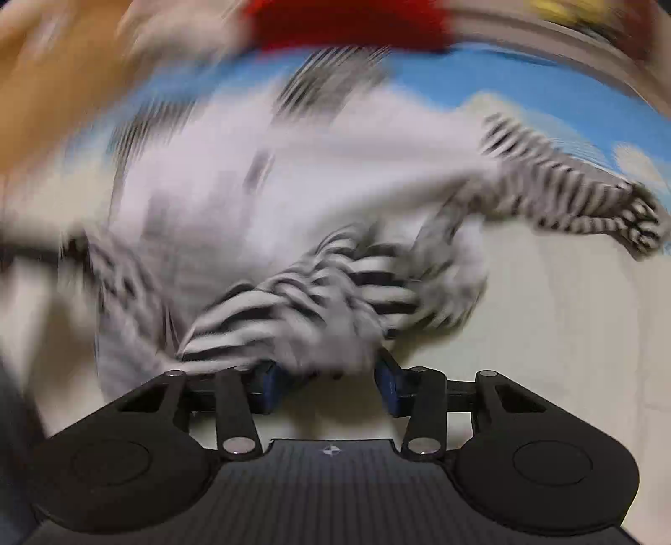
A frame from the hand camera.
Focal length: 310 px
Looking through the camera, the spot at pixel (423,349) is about 20.3 centimeters away.
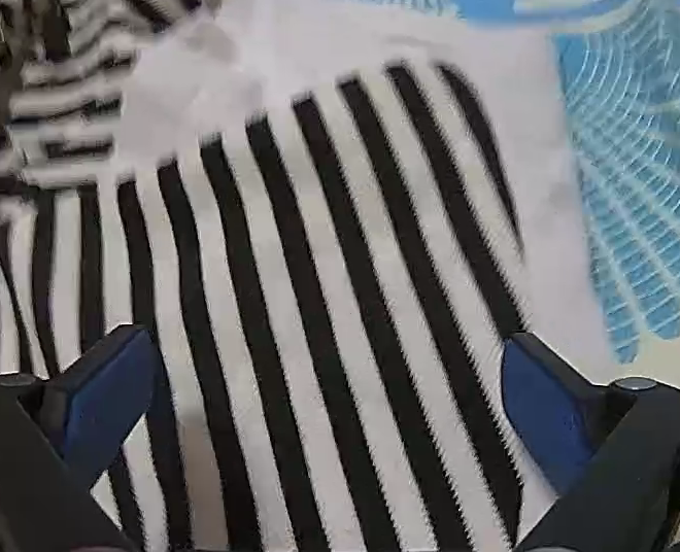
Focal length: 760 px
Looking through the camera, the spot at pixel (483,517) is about 18.5 centimeters away.
